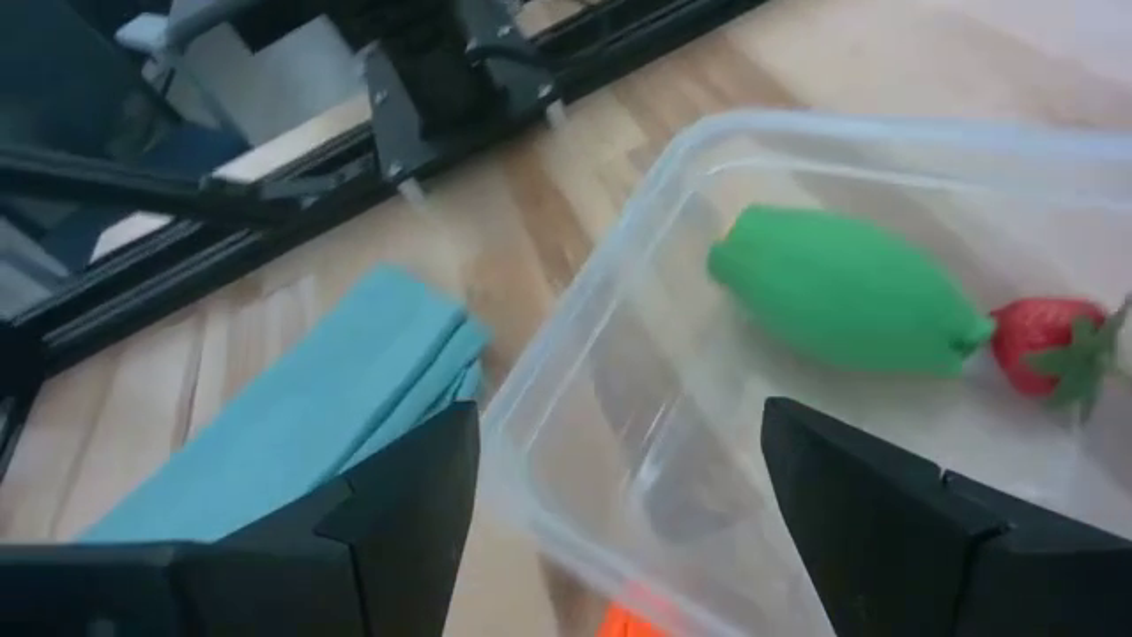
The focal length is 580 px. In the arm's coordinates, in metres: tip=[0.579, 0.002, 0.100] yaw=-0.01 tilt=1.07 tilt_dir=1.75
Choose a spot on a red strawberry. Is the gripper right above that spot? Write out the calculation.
Red strawberry: at (1047, 345)
Where the gripper would land: (705, 576)
Gap right in the image ≈ 0.112 m
Gap up in the image ≈ 0.046 m
Image right, in the arm's axes = (cos(yaw), sin(yaw)) = (cos(-0.01), sin(-0.01)) = (1.000, -0.010)
Image up, in the arm's axes = (-sin(yaw), cos(yaw)) = (0.010, 1.000)
Move = gap right × image right + gap up × image up = 0.112 × (1.000, -0.010) + 0.046 × (0.010, 1.000) = (0.112, 0.045) m
Target = tip + move = (0.579, 0.002) + (0.112, 0.045) = (0.691, 0.047) m
Distance to move = √(0.112² + 0.045²) = 0.121 m
Lined up (within 0.02 m)? 0.121 ≥ 0.02, so no
